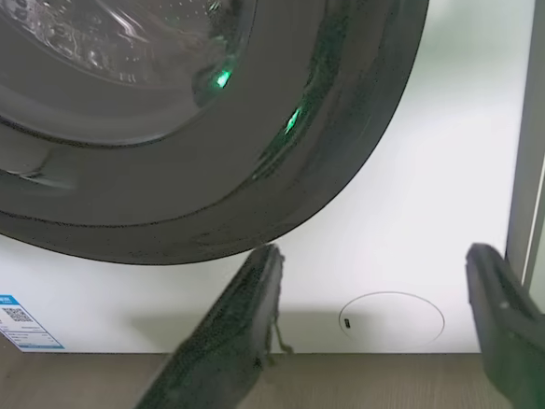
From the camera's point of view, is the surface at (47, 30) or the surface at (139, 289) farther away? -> The surface at (139, 289).
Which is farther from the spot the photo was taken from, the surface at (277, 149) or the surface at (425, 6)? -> The surface at (277, 149).
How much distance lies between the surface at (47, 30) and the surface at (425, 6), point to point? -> Approximately 0.272 meters.
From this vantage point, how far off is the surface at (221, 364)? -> Approximately 0.091 meters.
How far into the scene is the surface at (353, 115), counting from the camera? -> Approximately 0.275 meters.
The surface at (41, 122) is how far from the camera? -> Approximately 0.386 meters.
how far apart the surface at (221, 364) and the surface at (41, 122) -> Approximately 0.350 meters.
